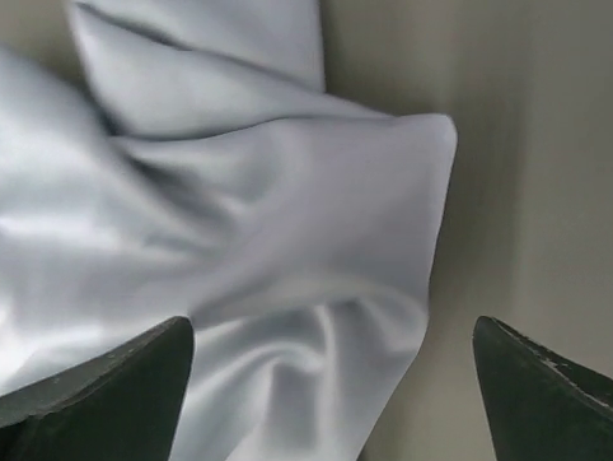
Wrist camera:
How much farther away does the spot at pixel (32, 77) sit than the spot at pixel (565, 23) in cm? Round it. Number only.

4

How much distance separates the camera from the spot at pixel (88, 431) in cm? Round it. Number only.

9

camera to the spot at pixel (314, 302) distance pls
I need it in cm. Round it. Number only.

17

Guess how far the spot at pixel (552, 148) is from the lens. I need it in cm. Round it. Number only.

16

Judging from the image, how far is the spot at pixel (157, 269) from the spot at pixel (32, 77) in cm? Round it. Number only.

8

